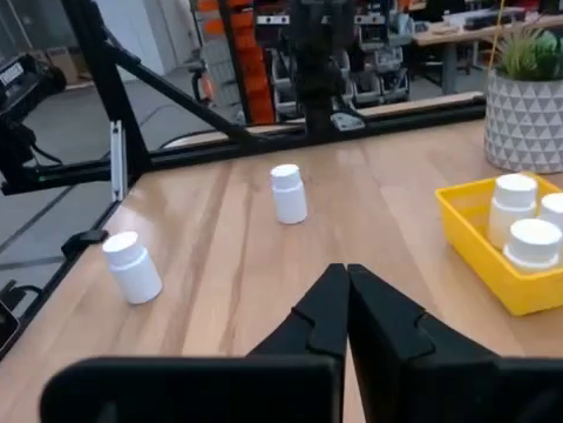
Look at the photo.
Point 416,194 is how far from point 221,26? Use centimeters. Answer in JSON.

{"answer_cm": 237.3}

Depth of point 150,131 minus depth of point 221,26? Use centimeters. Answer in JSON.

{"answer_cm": 86.8}

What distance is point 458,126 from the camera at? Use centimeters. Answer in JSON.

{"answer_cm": 68.5}

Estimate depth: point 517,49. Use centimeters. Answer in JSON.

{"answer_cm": 45.6}

